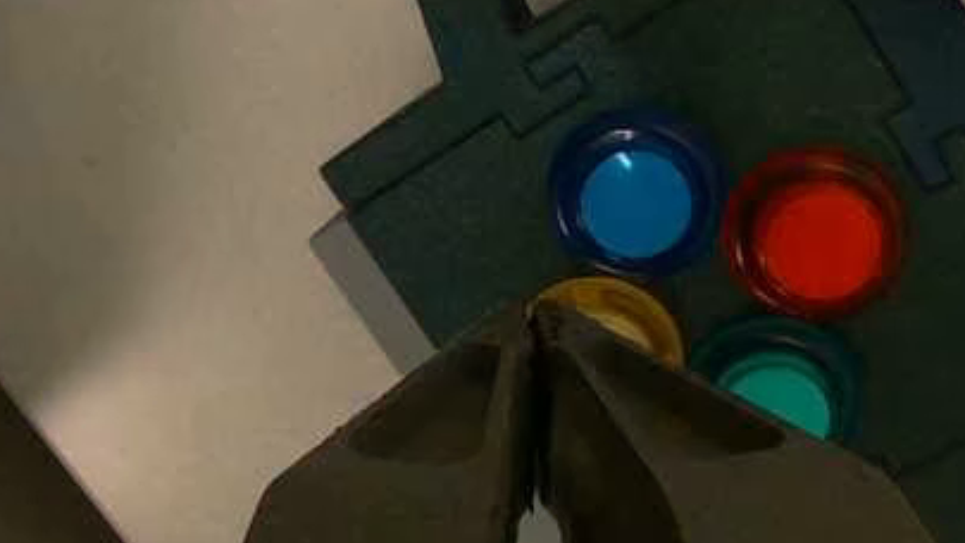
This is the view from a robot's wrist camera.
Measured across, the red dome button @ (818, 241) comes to three centimetres.
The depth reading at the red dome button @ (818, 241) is eighteen centimetres.
